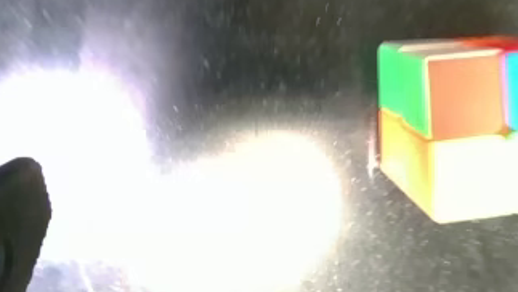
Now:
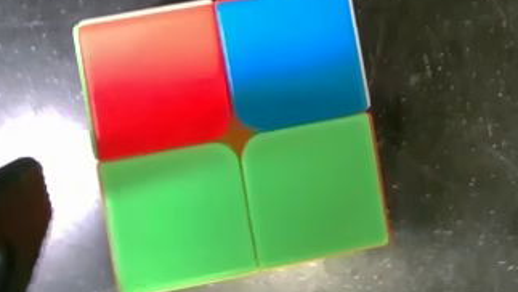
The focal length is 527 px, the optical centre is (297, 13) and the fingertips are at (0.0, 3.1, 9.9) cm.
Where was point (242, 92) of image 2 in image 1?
[512, 106]
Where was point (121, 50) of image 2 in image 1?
[448, 75]
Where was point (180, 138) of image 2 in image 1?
[477, 130]
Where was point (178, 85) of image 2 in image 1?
[478, 99]
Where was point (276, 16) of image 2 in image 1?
out of view
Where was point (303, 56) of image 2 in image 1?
out of view
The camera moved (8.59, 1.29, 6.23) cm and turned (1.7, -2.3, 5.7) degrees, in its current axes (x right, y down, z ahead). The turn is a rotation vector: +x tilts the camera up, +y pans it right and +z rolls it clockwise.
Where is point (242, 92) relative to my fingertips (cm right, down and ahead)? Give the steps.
Match in image 1: (512, 106)
Lens distortion: small
With the camera's turn undone = (512, 106) rotated by (-1.7, 2.3, -5.7) degrees = (547, 101)
Parallax in x = 547 - 242 = 305 px
Pixels from centre = 547 - 297 = 250 px
Depth = (focal length * move right - pixels from centre * move ahead) / parallax = (527 * 8.59 - 250 * 6.23) / 305 = (4526.93 - 1557.5) / 305 = 2969.43 / 305 = 9.7 cm
Right of the camera = (x - centre x) * depth / focal length = (242 - 297) * 9.7 / 527 = -1.0 cm
Down from the camera = (y - centre y) * depth / focal length = (92 - 13) * 9.7 / 527 = 1.5 cm
Offset = (right, down, depth) - fingertips = (-1.0, 1.5, 9.7) - (0.0, 3.1, 9.9) = (-1.0, -1.6, -0.2) cm
Between the fingers? maybe
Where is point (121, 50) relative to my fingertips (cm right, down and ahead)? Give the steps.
Match in image 1: (448, 75)
Lens distortion: small
With the camera's turn undone = (448, 75) rotated by (-1.7, 2.3, -5.7) degrees = (478, 75)
Parallax in x = 478 - 121 = 357 px
Pixels from centre = 478 - 297 = 181 px
Depth = (focal length * move right - pixels from centre * move ahead) / parallax = (527 * 8.59 - 181 * 6.23) / 357 = (4526.93 - 1127.63) / 357 = 3399.3 / 357 = 9.5 cm
Right of the camera = (x - centre x) * depth / focal length = (121 - 297) * 9.5 / 527 = -3.2 cm
Down from the camera = (y - centre y) * depth / focal length = (50 - 13) * 9.5 / 527 = 0.7 cm
Offset = (right, down, depth) - fingertips = (-3.2, 0.7, 9.5) - (0.0, 3.1, 9.9) = (-3.2, -2.4, -0.4) cm
Between the fingers? no
